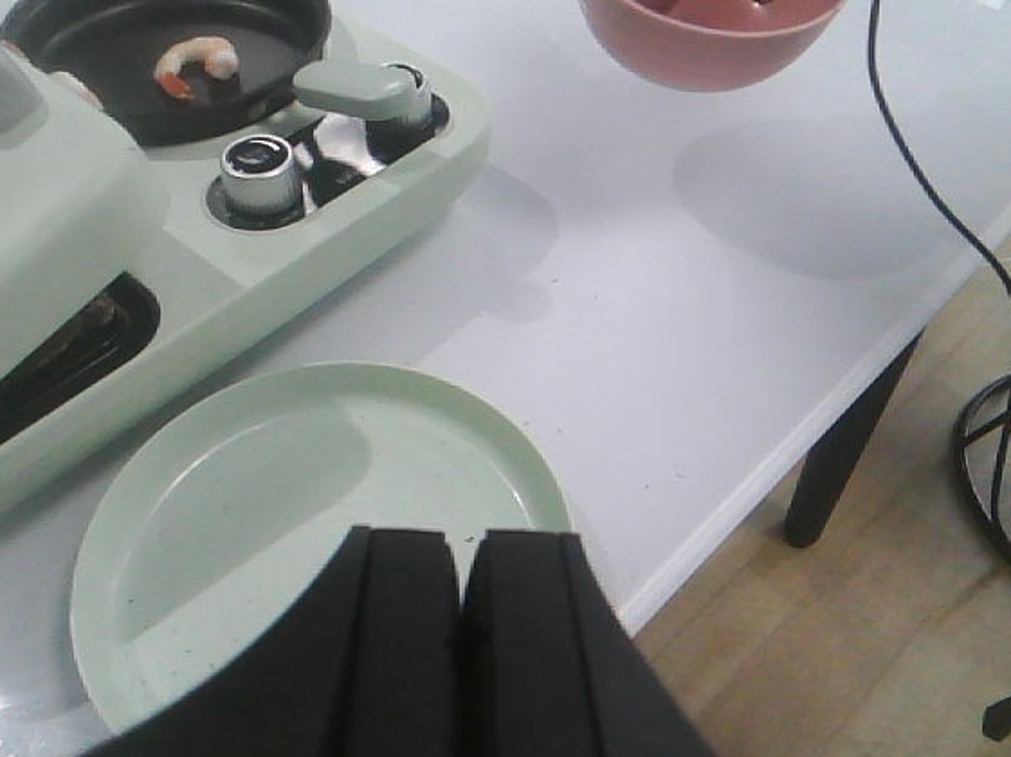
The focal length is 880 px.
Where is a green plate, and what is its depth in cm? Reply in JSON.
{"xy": [238, 500], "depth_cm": 36.2}
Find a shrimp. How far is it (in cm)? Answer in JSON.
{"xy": [215, 53], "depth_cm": 46.0}
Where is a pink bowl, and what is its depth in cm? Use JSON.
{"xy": [678, 44], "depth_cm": 40.5}
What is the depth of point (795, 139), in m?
0.528
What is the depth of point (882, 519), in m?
1.345
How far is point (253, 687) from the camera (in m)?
0.078
